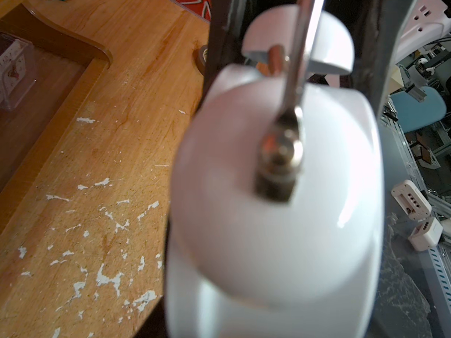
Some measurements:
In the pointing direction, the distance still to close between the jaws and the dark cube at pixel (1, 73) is 18 centimeters.
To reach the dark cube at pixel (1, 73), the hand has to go left.
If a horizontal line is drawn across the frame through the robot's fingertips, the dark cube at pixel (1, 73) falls above it.
